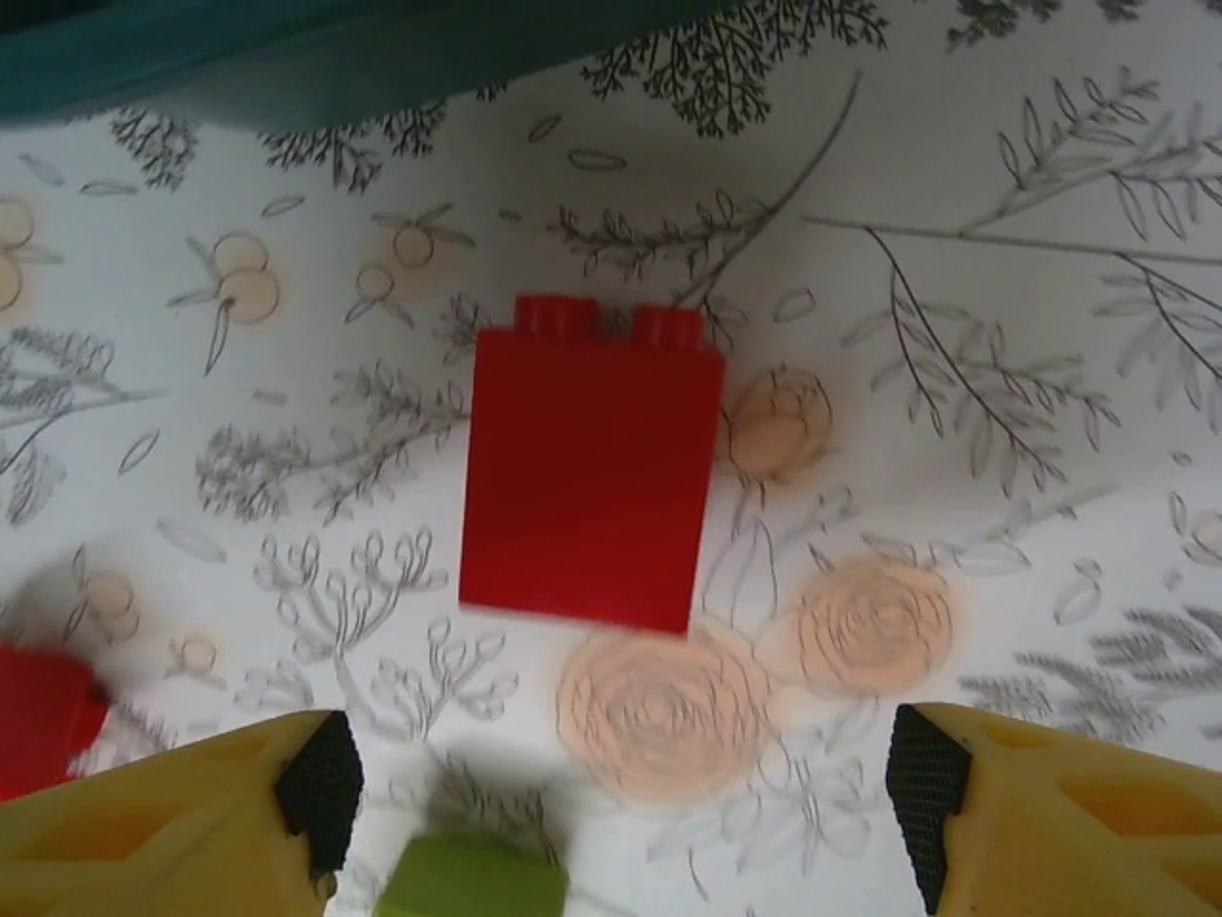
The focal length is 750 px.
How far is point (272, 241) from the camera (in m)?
0.125
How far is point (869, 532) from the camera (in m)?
0.127
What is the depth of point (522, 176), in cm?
11.9
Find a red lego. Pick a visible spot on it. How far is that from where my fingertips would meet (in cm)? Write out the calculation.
Where the fingertips would meet: at (626, 742), depth ≈ 9.3 cm
Red lego: at (592, 425), depth ≈ 9.5 cm
Forward = object depth − fingertip depth = 9.5 − 9.3 = 0.2 cm
Right of the fingertips ≈ -0.4 cm
Down from the fingertips ≈ -4.0 cm
Straight-line distance = √(forward² + right² + down²) = √(0.2² + (-0.4)² + (-4.0)²) = 4.0 cm
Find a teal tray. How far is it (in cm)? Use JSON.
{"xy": [264, 65], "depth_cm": 6.4}
